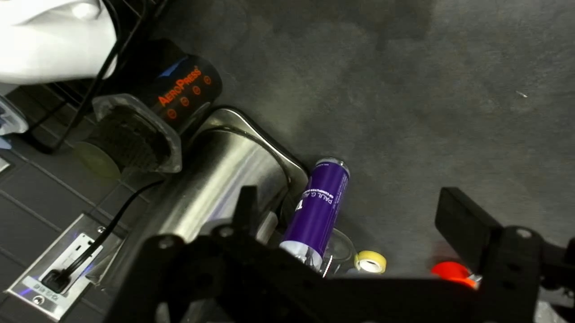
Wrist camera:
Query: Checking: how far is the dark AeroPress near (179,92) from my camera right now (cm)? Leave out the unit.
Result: 35.2
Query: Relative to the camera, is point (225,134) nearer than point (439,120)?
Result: No.
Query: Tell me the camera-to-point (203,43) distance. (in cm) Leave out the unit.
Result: 38.0
